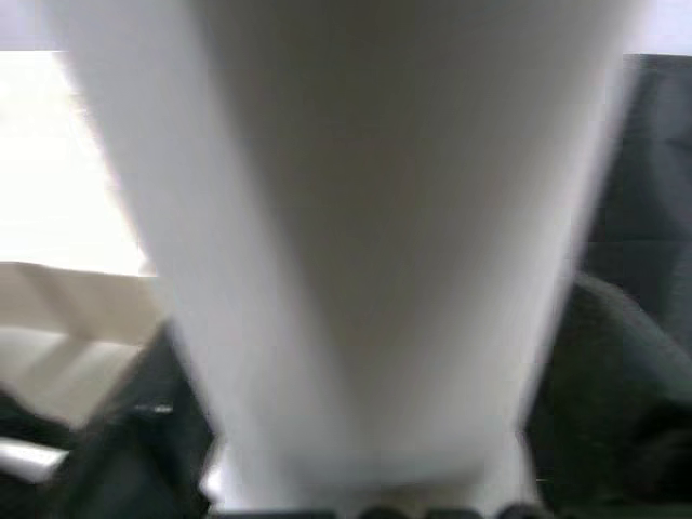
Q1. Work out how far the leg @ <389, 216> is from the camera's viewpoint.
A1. 1.8 inches

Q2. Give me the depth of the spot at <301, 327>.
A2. 2.2 inches

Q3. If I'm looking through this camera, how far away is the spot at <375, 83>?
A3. 1.6 inches

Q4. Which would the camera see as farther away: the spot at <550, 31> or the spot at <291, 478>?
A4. the spot at <291, 478>

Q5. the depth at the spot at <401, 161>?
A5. 1.7 inches

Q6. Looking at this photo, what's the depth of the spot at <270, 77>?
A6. 1.5 inches

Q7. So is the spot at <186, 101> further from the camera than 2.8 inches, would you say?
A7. nope

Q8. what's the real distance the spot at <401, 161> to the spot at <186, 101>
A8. 0.8 inches

